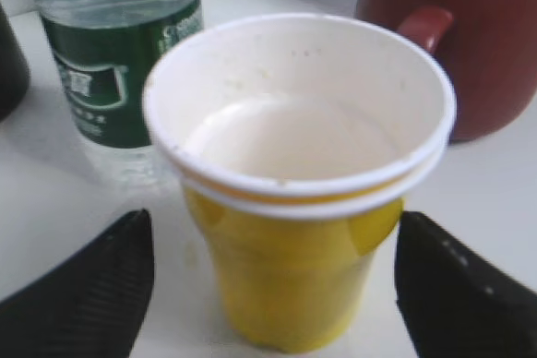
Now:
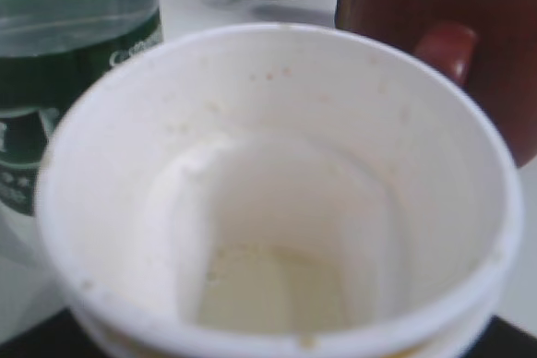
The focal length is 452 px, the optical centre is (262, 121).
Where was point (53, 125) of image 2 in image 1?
[122, 78]
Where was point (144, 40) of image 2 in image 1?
[188, 17]
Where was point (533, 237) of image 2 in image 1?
[499, 185]
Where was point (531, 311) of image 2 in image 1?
[483, 237]
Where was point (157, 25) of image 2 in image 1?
[198, 5]
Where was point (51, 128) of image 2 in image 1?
[121, 80]
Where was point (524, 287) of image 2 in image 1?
[481, 220]
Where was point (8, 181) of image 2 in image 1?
[90, 119]
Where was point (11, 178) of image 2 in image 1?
[92, 117]
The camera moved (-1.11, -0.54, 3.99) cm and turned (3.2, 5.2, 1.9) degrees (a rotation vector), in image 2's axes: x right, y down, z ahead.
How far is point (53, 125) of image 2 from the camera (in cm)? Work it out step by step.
Same point in image 1: (122, 78)
Lens distortion: small
Corrected for the turn = (122, 78) rotated by (-3.2, -5.2, -1.9) degrees = (75, 108)
Shift in x = 75 - 53 = 22 px
Pixels from centre = 75 - 262 = -187 px
Depth = (focal length * move right - pixels from centre * move ahead) / shift = (452 * (-1.11) - (-187) * 3.99) / 22 = (-501.72 - (-746.13)) / 22 = 244.41 / 22 = 11.1 cm
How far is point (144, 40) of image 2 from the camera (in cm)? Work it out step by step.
Same point in image 1: (188, 17)
Lens distortion: small
Corrected for the turn = (188, 17) rotated by (-3.2, -5.2, -1.9) degrees = (143, 45)
Shift in y = 45 - 40 = 5 px, too small to triangulate
Estimated depth ≈ 11.8 cm
